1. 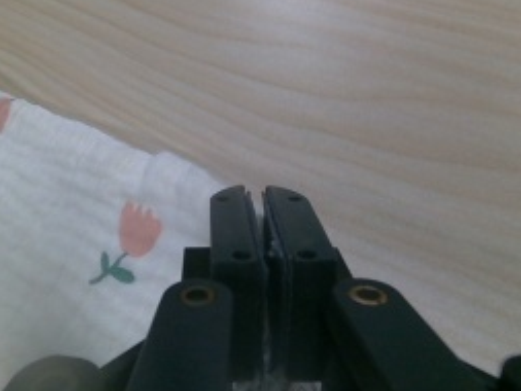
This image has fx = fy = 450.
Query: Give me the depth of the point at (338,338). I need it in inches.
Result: Roughly 2.7 inches from the viewpoint.
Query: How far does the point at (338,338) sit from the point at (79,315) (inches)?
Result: Best guess: 3.0 inches.
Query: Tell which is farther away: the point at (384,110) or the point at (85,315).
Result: The point at (384,110) is farther.
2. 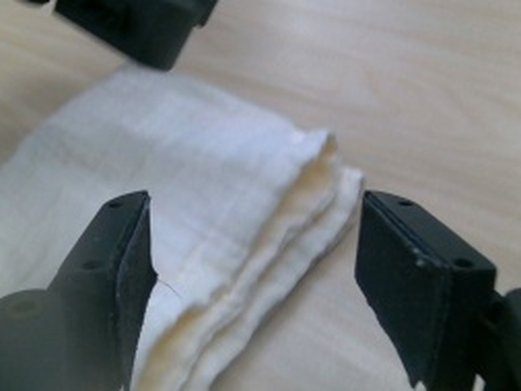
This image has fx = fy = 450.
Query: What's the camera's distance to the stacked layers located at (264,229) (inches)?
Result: Maybe 6.2 inches.
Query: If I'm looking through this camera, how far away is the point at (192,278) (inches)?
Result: Close to 5.9 inches.
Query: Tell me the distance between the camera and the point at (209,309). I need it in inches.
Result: Roughly 5.9 inches from the viewpoint.
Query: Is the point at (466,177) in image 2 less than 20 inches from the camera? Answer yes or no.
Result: Yes.
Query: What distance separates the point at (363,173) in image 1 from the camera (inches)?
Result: Around 5.6 inches.
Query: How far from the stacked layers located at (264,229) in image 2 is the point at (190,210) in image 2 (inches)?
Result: About 1.1 inches apart.
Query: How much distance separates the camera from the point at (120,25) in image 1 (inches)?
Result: Roughly 8.0 inches from the viewpoint.
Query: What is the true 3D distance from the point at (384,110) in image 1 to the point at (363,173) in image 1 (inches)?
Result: About 1.0 inches.
